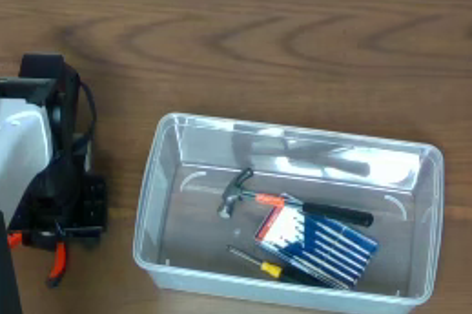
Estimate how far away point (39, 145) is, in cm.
68.0
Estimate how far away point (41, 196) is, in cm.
80.1
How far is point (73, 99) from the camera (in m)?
0.816
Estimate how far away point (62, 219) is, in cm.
84.8
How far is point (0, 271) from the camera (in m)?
0.539
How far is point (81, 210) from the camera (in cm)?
86.2
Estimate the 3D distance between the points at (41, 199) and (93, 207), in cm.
6.5
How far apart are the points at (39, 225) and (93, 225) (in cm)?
5.7
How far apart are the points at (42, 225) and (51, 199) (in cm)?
4.9
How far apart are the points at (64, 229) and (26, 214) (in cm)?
4.5
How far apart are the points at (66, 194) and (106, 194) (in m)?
0.066
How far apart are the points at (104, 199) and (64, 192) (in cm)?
6.5
